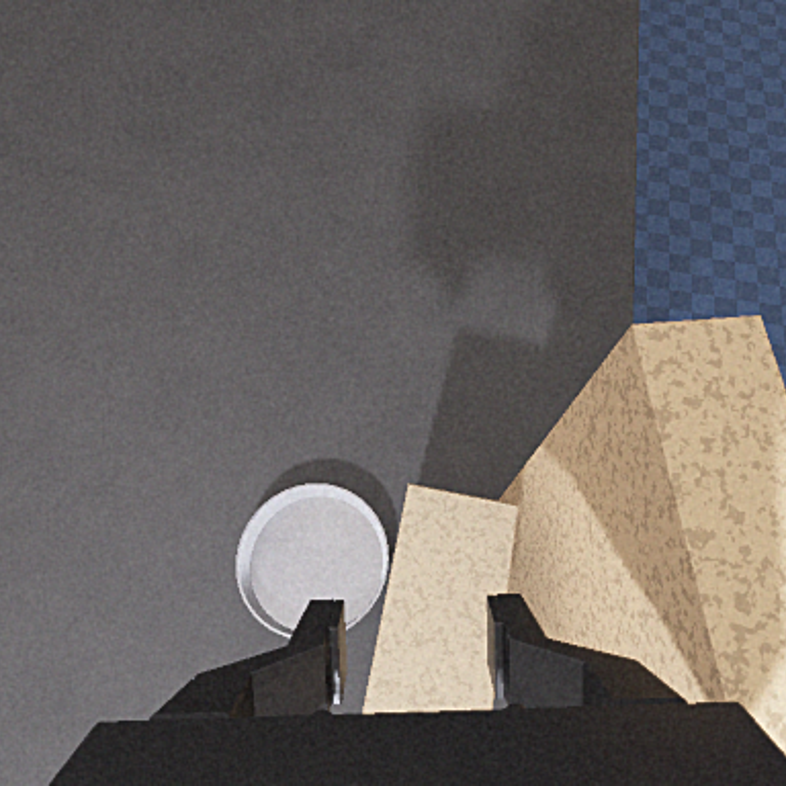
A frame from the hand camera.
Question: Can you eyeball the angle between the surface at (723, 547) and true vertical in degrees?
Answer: 90°.

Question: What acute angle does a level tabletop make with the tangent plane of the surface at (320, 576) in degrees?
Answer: 0°.

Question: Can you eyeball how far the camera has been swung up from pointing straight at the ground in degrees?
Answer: 22°.

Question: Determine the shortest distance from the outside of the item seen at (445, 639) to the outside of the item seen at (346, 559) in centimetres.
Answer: 0.5 cm.

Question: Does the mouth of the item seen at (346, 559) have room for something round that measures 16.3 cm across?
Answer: No.

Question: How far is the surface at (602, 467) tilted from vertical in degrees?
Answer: 0°.

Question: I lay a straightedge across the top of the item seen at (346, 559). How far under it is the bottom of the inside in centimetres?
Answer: 2.0 cm.

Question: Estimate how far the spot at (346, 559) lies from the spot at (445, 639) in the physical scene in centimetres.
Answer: 15.1 cm.

